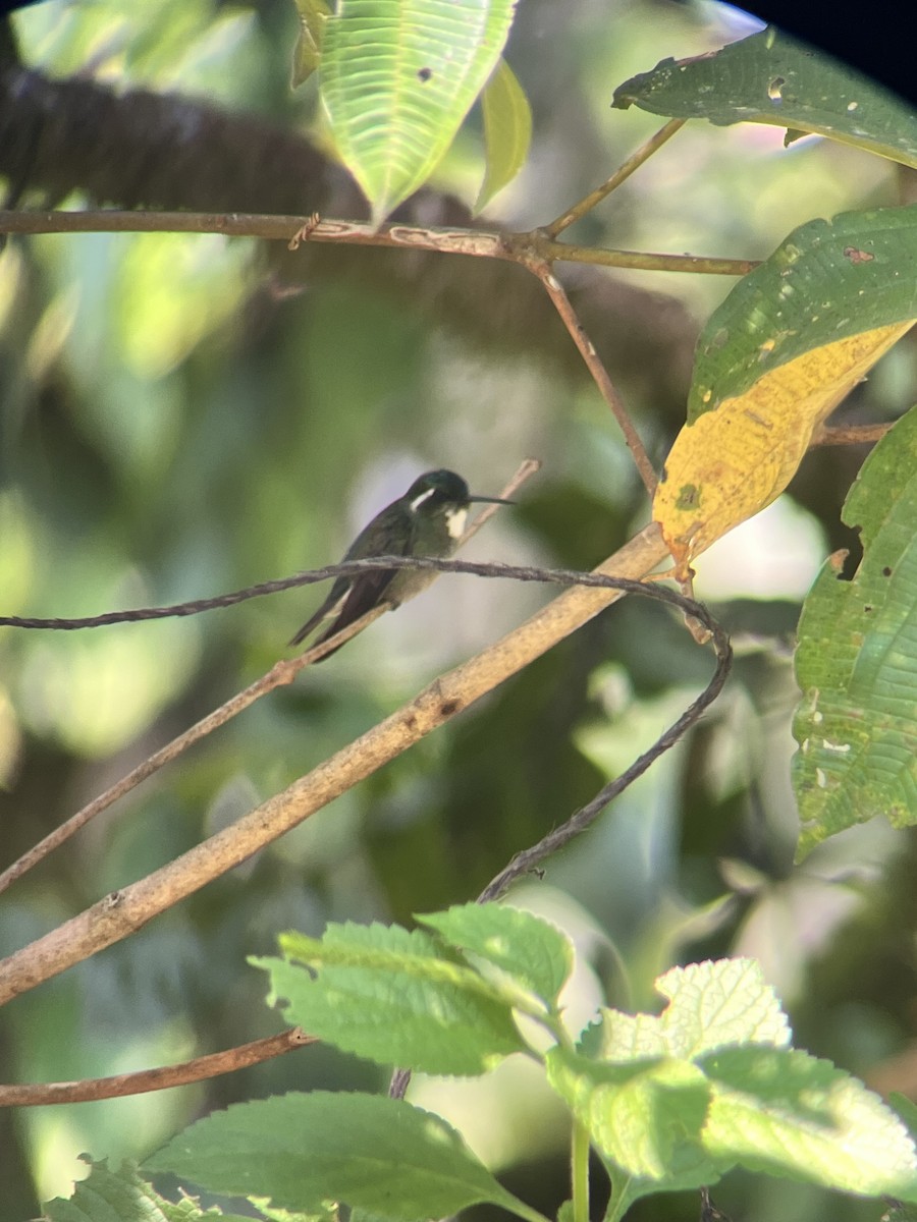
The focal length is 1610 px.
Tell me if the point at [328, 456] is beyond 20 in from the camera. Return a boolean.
true
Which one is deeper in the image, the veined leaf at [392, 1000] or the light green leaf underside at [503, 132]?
the light green leaf underside
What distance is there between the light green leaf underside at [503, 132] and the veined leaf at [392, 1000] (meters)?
0.346 m
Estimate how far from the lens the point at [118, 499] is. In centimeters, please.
78.4 cm
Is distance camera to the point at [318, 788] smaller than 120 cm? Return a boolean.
true
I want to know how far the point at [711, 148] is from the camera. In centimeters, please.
77.5 cm
